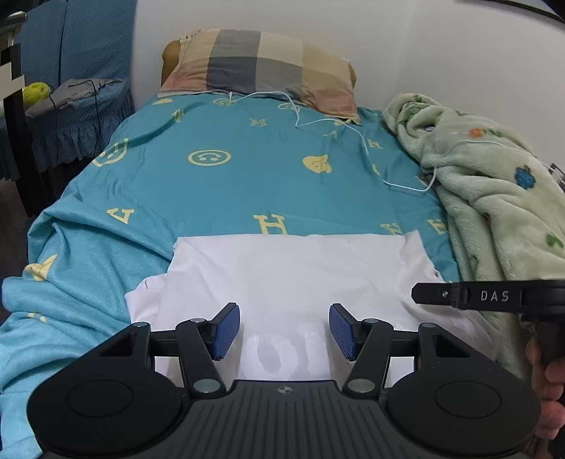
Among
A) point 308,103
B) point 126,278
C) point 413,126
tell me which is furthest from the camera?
point 308,103

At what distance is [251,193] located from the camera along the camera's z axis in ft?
1.24

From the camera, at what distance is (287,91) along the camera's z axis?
793 millimetres

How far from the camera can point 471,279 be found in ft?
1.12

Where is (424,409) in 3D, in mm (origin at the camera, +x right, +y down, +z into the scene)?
(33, 38, 47)

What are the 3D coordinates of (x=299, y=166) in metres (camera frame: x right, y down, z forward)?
(0.026, -0.147, 0.469)

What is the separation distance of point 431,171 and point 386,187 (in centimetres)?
16.8

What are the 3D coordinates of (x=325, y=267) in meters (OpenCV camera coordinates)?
(0.041, 0.021, 0.270)

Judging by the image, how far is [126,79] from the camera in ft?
2.63

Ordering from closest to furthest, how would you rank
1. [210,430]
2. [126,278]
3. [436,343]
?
1. [210,430]
2. [436,343]
3. [126,278]

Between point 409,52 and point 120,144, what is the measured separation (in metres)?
1.35

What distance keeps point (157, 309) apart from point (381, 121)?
0.95m

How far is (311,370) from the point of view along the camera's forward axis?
0.607 feet

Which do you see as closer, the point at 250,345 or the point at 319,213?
the point at 250,345

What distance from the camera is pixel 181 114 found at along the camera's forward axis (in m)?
0.54

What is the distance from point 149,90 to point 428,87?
4.181 ft

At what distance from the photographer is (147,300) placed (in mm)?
200

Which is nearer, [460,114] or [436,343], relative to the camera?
[436,343]

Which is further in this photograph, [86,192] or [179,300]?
[86,192]

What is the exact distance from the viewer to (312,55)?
0.83m

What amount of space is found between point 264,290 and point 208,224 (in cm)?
12.5

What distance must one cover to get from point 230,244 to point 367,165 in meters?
0.42

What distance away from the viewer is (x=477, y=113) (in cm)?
68.4
